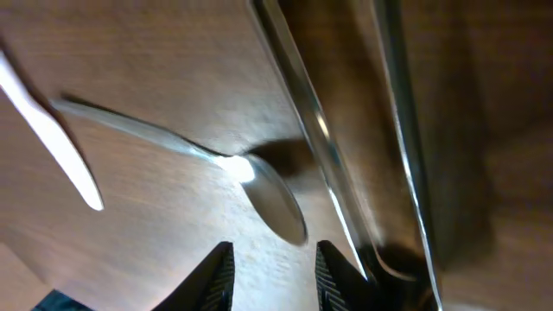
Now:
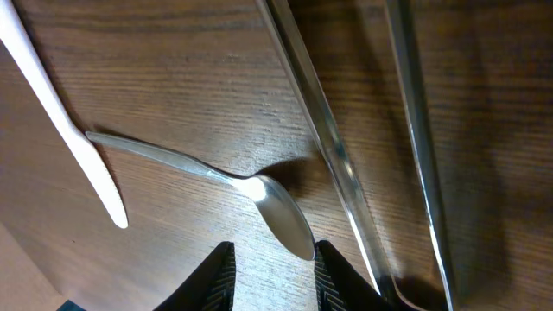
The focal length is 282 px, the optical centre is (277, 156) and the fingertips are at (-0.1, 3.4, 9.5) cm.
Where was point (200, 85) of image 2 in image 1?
[164, 43]
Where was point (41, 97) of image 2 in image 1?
out of view
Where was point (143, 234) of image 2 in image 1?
[119, 215]
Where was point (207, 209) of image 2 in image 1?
[182, 184]
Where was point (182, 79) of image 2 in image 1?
[143, 38]
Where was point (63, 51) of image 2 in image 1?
[9, 11]
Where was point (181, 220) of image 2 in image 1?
[157, 198]
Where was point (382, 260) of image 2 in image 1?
[363, 228]
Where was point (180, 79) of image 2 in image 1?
[140, 37]
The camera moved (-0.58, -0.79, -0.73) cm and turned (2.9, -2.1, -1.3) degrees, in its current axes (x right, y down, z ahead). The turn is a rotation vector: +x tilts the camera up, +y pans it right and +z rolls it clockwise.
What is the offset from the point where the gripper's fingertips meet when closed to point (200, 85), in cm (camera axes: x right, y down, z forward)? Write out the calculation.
Match in image 1: (164, 43)
Lens distortion: small
With the camera's turn undone = (164, 43) rotated by (-2.9, 2.1, 1.3) degrees = (180, 58)
Parallax in y = 58 - 85 = -27 px
Pixels from centre = 58 - 156 = -98 px
Depth = (focal length * move down - pixels from centre * move ahead) / parallax = (282 * (-0.79) - (-98) * (-0.73)) / (-27) = (-222.78 - 71.54) / (-27) = -294.32 / (-27) = 10.9 cm
Right of the camera = (x - centre x) * depth / focal length = (200 - 277) * 10.9 / 282 = -3.0 cm
Down from the camera = (y - centre y) * depth / focal length = (85 - 156) * 10.9 / 282 = -2.7 cm
From the fingertips = (right, down, depth) - fingertips = (-3.0, -2.7, 10.9) - (-0.1, 3.4, 9.5) = (-2.9, -6.1, 1.4) cm
Between the fingers? no
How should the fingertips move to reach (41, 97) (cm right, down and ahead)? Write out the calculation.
Match in image 1: out of view, so can't triangulate
Depth by eye ≈ 15.1 cm
Right of the camera ≈ -12.9 cm
Down from the camera ≈ -3.2 cm
From the fingertips = (right, down, depth) - fingertips = (-12.9, -3.2, 15.1) - (-0.1, 3.4, 9.5) = (-12.8, -6.6, 5.6) cm
Between the fingers? no
